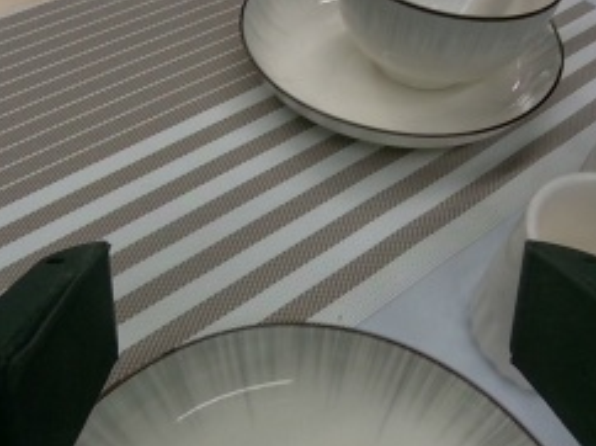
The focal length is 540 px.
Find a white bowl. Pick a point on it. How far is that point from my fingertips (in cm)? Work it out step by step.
Where the fingertips would meet: pixel (321, 262), depth ≈ 11.2 cm
White bowl: pixel (434, 48), depth ≈ 25.3 cm
Ahead = object depth - fingertip depth = 25.3 - 11.2 = 14.1 cm
Right of the fingertips ≈ 6.7 cm
Down from the fingertips ≈ -9.3 cm
Total distance = √(ahead² + right² + down²) = √(14.1² + 6.7² + (-9.3)²) = 18.2 cm
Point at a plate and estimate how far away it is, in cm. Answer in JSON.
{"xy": [326, 80], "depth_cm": 31.4}
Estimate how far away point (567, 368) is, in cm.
7.8
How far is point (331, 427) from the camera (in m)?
0.191
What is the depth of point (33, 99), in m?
0.307
